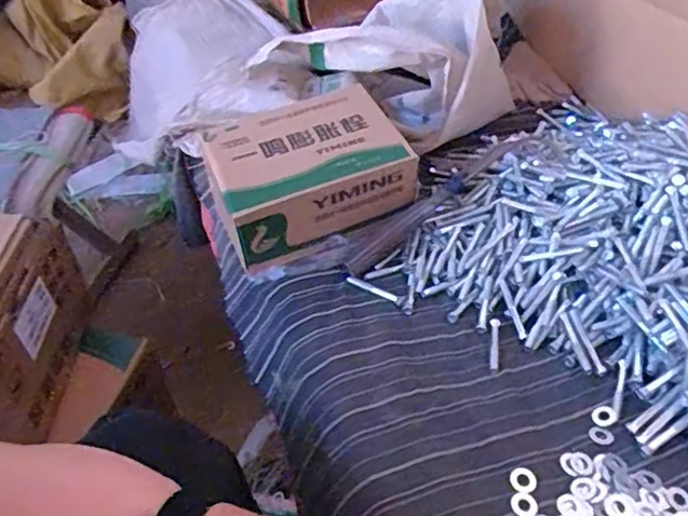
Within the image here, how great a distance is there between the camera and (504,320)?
528mm

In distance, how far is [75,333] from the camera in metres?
0.794

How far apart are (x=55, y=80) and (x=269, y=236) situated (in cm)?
120.5

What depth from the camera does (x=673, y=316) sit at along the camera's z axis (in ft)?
1.511

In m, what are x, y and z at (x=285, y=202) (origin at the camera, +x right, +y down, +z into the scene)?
(-0.051, -0.049, 0.530)

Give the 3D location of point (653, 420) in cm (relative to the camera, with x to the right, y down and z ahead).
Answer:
(22.8, 11.9, 44.4)

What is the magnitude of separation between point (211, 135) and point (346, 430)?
1.026 feet

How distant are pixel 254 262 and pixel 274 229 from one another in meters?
0.043

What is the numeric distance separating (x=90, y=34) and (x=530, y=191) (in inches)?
56.92

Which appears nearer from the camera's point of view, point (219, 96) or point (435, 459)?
point (435, 459)

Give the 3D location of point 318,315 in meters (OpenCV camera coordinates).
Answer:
(-0.022, 0.050, 0.523)

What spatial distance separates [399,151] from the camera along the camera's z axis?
0.553 meters

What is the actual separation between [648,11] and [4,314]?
0.800m

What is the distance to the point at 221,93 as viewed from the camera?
71.2cm

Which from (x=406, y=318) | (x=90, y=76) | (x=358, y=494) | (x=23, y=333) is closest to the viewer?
(x=358, y=494)

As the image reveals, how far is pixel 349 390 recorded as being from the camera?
1.525 feet

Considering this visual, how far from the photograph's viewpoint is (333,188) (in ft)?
1.773

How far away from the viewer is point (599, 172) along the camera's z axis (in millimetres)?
568

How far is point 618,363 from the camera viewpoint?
0.483 metres

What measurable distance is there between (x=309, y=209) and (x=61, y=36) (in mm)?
1391

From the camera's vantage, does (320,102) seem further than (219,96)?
No

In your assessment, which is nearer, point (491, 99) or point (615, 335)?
point (615, 335)

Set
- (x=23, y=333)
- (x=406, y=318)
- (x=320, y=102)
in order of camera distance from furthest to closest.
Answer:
1. (x=23, y=333)
2. (x=320, y=102)
3. (x=406, y=318)
